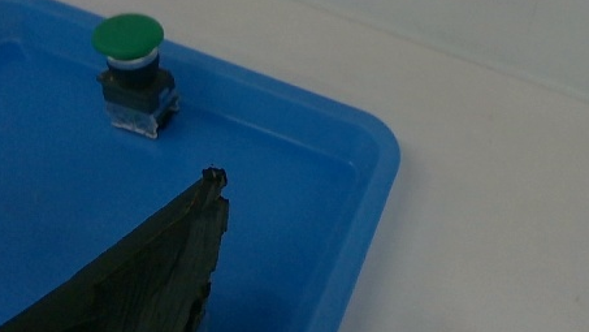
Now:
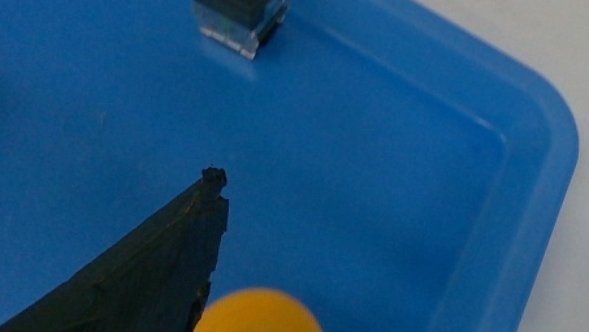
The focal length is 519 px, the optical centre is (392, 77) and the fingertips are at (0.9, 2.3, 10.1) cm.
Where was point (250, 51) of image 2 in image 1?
[152, 133]
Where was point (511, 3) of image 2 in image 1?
[356, 73]
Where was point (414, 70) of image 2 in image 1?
[280, 129]
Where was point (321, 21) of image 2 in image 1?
[208, 106]
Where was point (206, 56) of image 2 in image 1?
[118, 142]
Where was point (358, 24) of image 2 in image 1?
[235, 102]
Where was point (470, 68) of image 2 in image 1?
[318, 117]
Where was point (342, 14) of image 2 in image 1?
[223, 98]
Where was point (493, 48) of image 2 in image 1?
[333, 100]
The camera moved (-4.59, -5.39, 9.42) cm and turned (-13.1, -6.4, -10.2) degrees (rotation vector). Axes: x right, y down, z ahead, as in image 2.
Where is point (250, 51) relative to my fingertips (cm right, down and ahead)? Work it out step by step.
Match in image 1: (152, 133)
Lens distortion: small
Without the rotation = (152, 133) rotated by (13.1, 6.4, 10.2) degrees = (222, -23)
Disparity in y = -23 − 51 = -74 px
Pixels from centre = -23 − 77 = -100 px
Depth = (focal length × move down − pixels from centre × move ahead) ÷ disparity = (519 × (-5.39) − (-100) × 9.42) ÷ (-74) = (-2797.41 − (-942)) ÷ (-74) = -1855.41 ÷ (-74) = 25.1 cm
Right of the camera = (x − centre x) × depth ÷ focal length = (250 − 392) × 25.1 ÷ 519 = -6.9 cm
Down from the camera = (y − centre y) × depth ÷ focal length = (51 − 77) × 25.1 ÷ 519 = -1.3 cm
From the fingertips = (right, down, depth) − fingertips = (-6.9, -1.3, 25.1) − (0.9, 2.3, 10.1) = (-7.8, -3.6, 15.0) cm
Between the fingers? no
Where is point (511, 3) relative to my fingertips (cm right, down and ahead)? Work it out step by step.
Match in image 1: (356, 73)
Lens distortion: small
Without the rotation = (356, 73) rotated by (13.1, 6.4, 10.2) degrees = (426, -49)
Disparity in x = 426 − 511 = -85 px
Pixels from centre = 426 − 392 = 34 px
Depth = (focal length × move right − pixels from centre × move ahead) ÷ disparity = (519 × (-4.59) − 34 × 9.42) ÷ (-85) = (-2382.21 − 320.28) ÷ (-85) = -2702.49 ÷ (-85) = 31.8 cm
Right of the camera = (x − centre x) × depth ÷ focal length = (511 − 392) × 31.8 ÷ 519 = 7.3 cm
Down from the camera = (y − centre y) × depth ÷ focal length = (3 − 77) × 31.8 ÷ 519 = -4.5 cm
From the fingertips = (right, down, depth) − fingertips = (7.3, -4.5, 31.8) − (0.9, 2.3, 10.1) = (6.4, -6.8, 21.7) cm
Between the fingers? no
